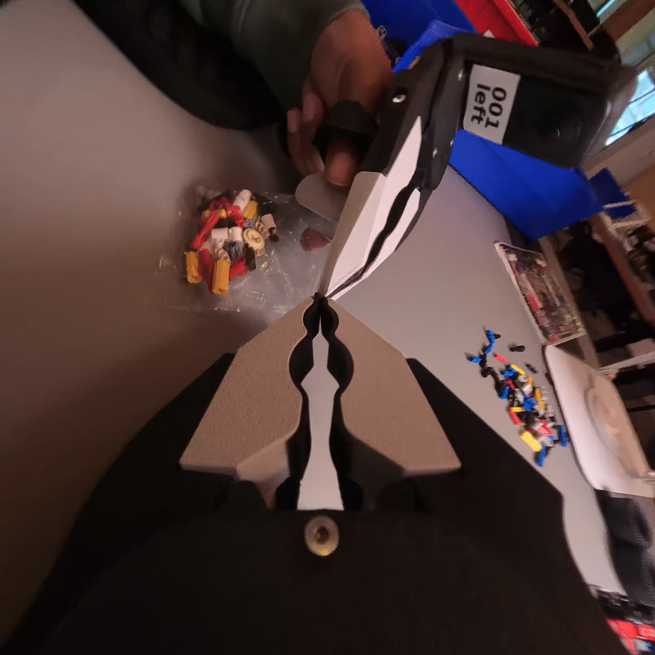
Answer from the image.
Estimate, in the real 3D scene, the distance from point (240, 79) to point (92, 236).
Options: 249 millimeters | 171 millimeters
171 millimeters
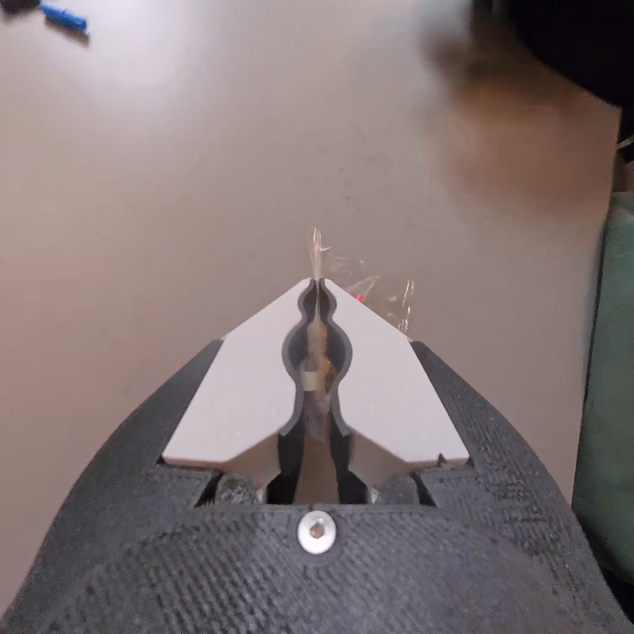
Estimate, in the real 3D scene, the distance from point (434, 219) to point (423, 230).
13 millimeters.
